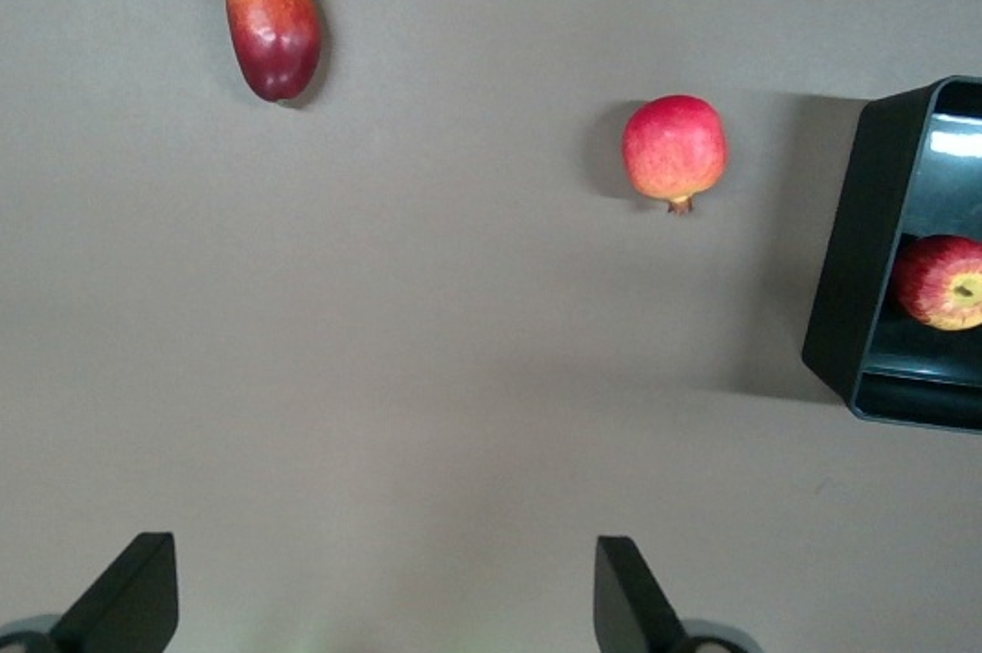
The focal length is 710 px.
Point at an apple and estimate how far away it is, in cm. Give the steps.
Position in the image: (949, 281)
Opposite edges: (951, 237), (951, 331)
Size in the image = 331 - 237 = 94 px
Actual size ≈ 7.1 cm
Distance = focal length · actual size / size in the image = 710 · 7.1 / 94 = 53.6 cm
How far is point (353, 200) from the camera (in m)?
0.60
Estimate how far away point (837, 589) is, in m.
0.66
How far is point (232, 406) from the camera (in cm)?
64.9
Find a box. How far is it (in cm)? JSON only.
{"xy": [865, 254], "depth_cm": 52.3}
